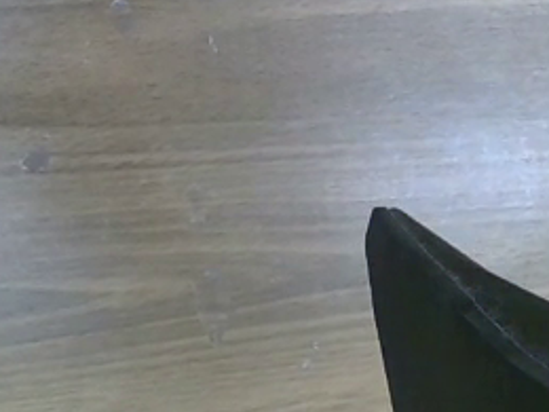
The point at (457,94) has a depth from the camera of 26 cm.
From the lens, the point at (267,151) is about 25 cm away.
From the viewpoint of this photo, the point at (89,184) is 24 cm away.
A straight line from the point at (290,362) to the point at (112,151) would be 9 cm long.
The camera depth at the point at (161,370) is 27 cm.
